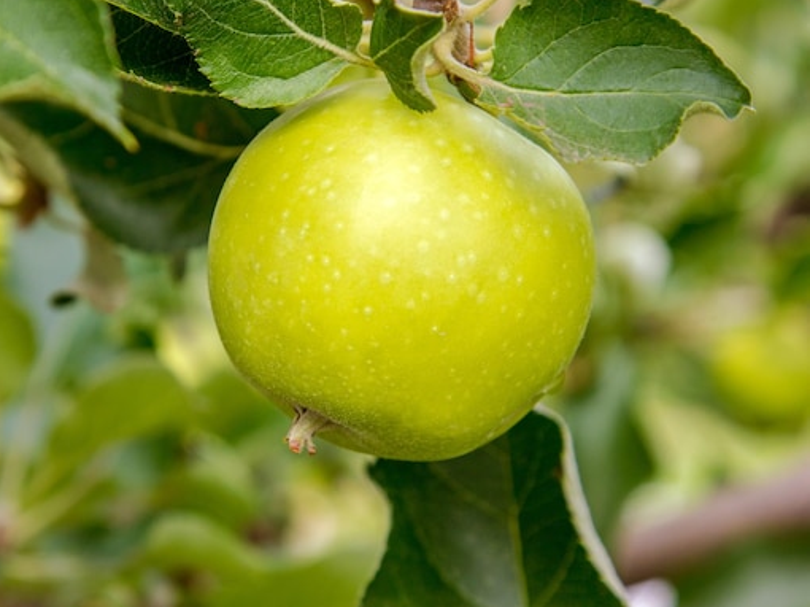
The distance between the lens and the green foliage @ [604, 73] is 0.338 m.
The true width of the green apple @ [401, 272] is 0.073 m.
